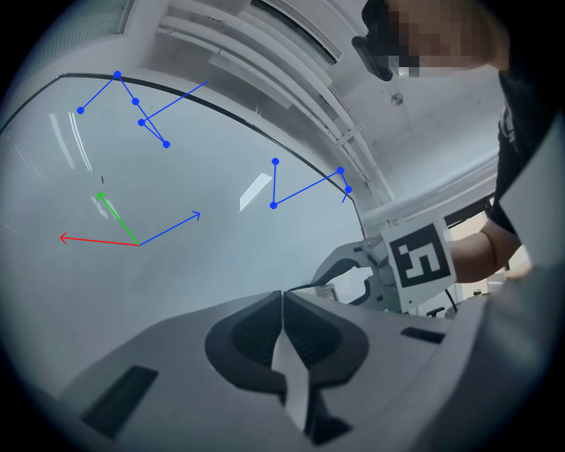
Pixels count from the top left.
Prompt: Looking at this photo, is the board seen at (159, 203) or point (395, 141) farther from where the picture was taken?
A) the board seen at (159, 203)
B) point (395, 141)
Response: B

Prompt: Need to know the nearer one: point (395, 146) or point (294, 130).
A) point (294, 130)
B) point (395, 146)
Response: A

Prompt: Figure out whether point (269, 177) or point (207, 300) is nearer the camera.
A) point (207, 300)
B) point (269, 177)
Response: A

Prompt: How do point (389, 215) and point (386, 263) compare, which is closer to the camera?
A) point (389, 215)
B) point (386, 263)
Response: B

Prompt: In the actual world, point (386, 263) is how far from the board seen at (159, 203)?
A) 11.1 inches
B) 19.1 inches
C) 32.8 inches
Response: A

